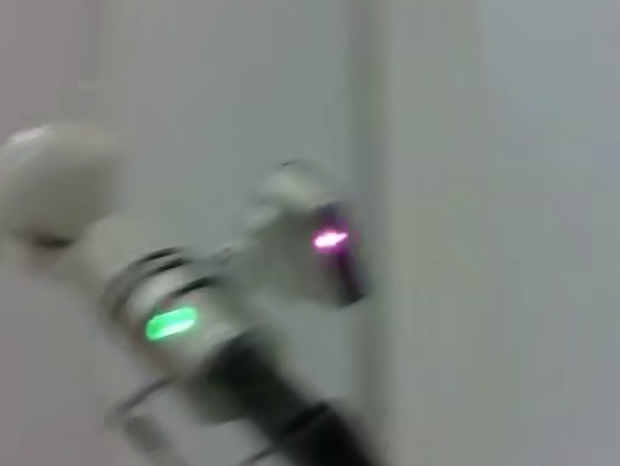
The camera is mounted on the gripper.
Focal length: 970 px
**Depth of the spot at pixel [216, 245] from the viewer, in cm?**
Roughly 153.2 cm from the viewpoint.

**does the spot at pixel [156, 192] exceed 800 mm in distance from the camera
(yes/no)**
Yes.

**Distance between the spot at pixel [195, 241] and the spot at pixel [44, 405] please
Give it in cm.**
Just about 32.6 cm.

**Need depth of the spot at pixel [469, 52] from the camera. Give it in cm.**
Approximately 111.0 cm.

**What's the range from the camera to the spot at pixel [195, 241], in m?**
1.533 m or so.

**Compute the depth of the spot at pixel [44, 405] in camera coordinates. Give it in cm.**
The camera is 146.8 cm from the spot at pixel [44, 405].

